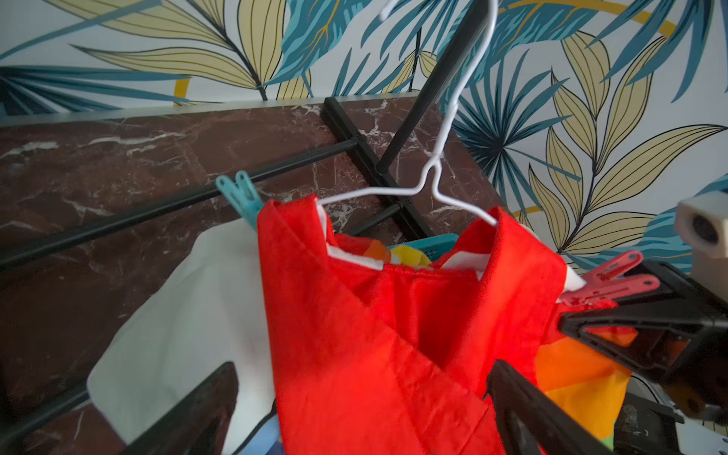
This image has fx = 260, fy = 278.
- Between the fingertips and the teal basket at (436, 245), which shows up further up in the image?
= The teal basket at (436, 245).
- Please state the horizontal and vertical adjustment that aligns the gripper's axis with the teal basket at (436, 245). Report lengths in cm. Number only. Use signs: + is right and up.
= 11.3, -11.5
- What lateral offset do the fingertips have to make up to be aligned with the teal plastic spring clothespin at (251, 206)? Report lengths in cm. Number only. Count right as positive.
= -8.2
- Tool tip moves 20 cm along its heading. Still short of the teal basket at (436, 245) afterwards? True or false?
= True.
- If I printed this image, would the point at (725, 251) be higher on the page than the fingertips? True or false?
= True.
